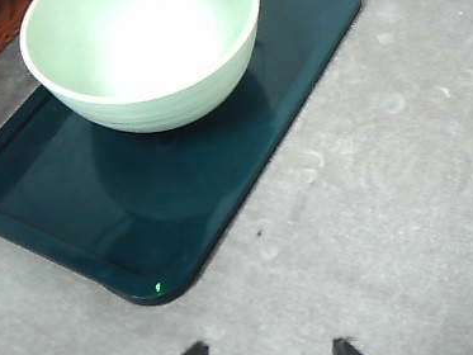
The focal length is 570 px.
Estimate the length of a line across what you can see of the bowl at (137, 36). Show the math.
Actual span ≈ 12.7 cm
Edges: (20, 34), (255, 34)
Span in pixels = 255 - 20 = 235 px
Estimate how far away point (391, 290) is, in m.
0.287
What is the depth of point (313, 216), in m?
0.313
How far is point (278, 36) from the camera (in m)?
0.382
